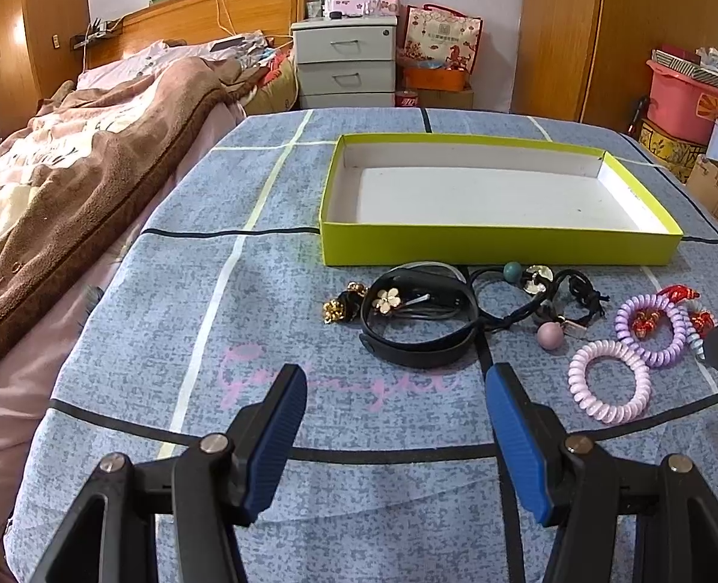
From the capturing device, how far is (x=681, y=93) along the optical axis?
2.073 feet

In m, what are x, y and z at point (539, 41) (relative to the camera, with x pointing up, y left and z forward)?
(1.032, -0.720, 1.130)

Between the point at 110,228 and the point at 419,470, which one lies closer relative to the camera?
the point at 419,470

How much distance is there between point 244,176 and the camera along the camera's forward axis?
1.112 feet

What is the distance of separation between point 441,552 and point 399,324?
12.2cm

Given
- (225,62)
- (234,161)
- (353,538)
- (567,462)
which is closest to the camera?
(567,462)

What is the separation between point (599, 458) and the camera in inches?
2.54

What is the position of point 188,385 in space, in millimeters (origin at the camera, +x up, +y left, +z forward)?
(-50, 92, 179)

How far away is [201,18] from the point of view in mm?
1359

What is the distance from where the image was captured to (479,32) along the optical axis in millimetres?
1294

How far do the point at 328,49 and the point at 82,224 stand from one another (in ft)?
3.70

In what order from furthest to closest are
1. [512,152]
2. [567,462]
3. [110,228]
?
[110,228] → [512,152] → [567,462]

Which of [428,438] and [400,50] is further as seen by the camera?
[400,50]

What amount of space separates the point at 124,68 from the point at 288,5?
87.5 cm

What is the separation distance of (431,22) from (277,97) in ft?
2.63

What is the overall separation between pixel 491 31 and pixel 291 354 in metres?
1.89

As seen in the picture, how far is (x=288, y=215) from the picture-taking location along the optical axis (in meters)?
0.28

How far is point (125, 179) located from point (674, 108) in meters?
1.37

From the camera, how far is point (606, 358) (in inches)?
6.87

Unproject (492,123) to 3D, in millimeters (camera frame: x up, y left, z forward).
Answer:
(217, -169, 419)

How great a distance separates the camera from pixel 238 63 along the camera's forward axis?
1.18 metres

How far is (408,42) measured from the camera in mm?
1375
